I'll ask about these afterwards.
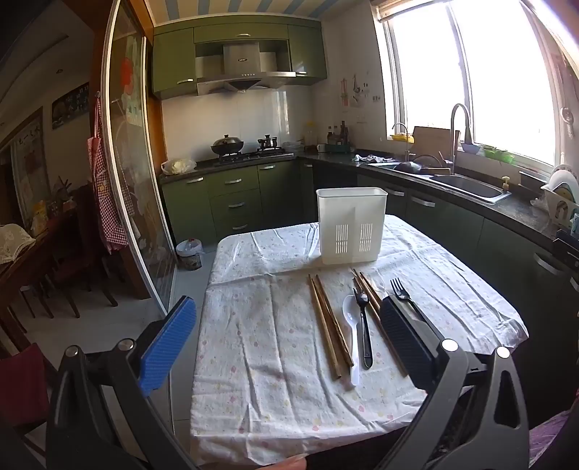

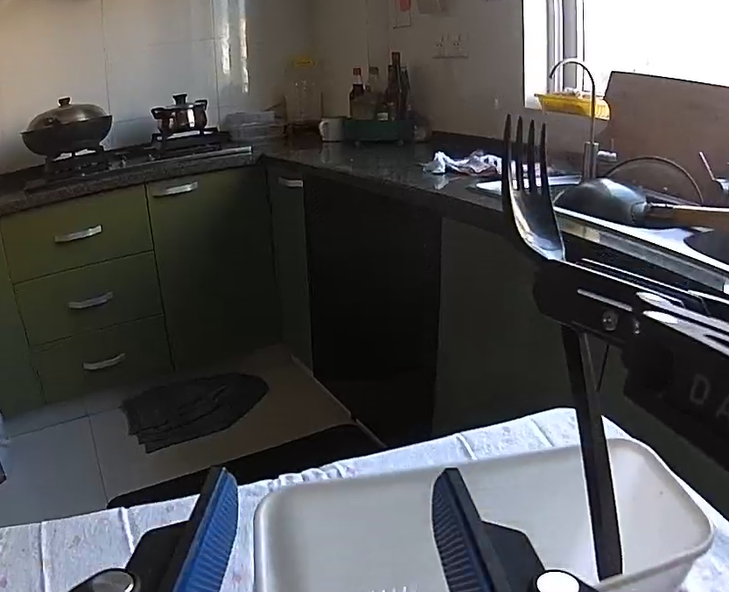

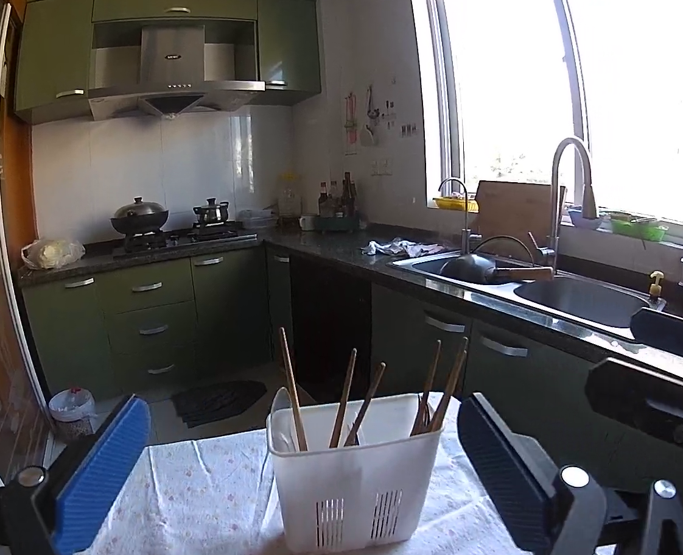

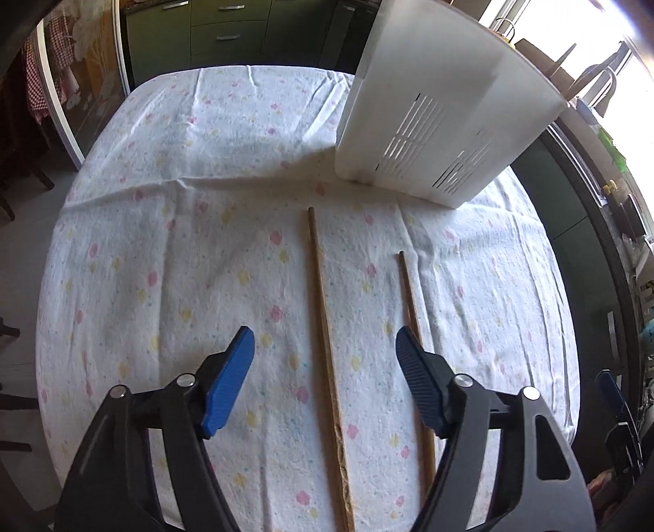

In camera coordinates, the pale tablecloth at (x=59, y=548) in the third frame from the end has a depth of 12.2 inches.
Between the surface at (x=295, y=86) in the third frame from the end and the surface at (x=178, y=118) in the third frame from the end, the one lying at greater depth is the surface at (x=295, y=86) in the third frame from the end.
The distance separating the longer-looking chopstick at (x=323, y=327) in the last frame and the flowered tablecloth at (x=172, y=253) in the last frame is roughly 4.3 inches.
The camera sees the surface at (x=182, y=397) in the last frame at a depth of 2.4 inches.
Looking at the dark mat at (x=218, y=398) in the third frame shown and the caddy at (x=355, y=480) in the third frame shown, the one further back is the dark mat.
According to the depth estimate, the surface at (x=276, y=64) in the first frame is 78.2 inches from the camera.
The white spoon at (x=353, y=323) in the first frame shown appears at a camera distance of 13.1 inches.
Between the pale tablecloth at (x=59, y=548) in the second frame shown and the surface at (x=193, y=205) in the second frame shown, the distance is 56.9 inches.
